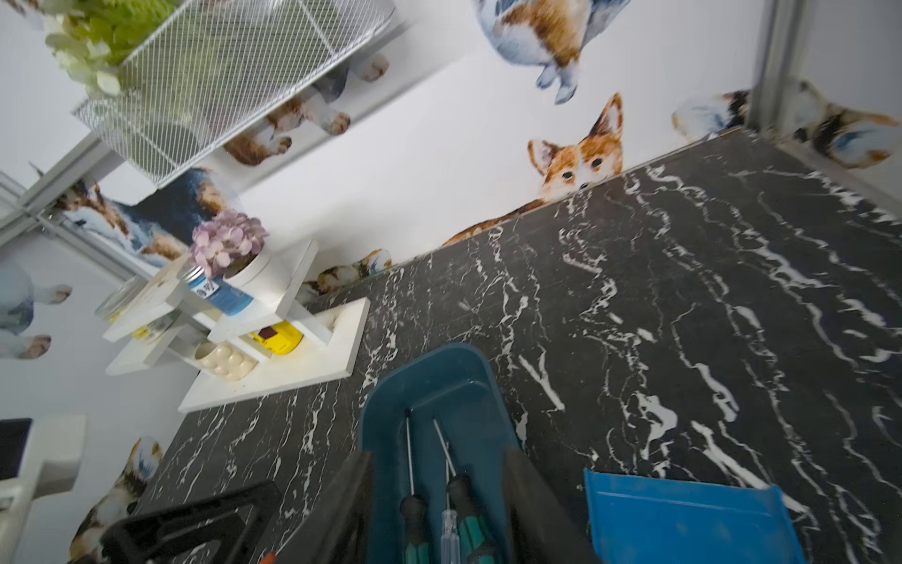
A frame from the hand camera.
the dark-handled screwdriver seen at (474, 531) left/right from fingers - right 3 cm
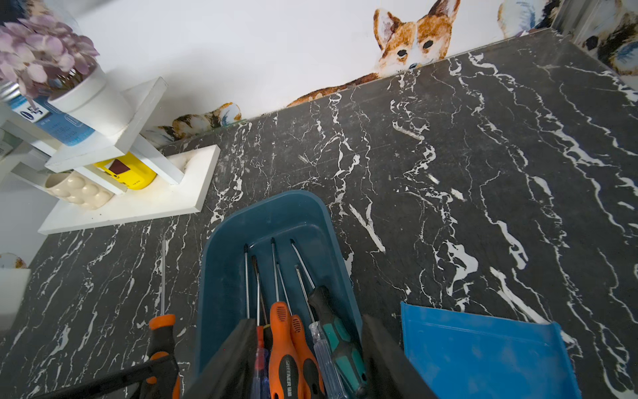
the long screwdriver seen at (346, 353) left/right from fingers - right 3 cm
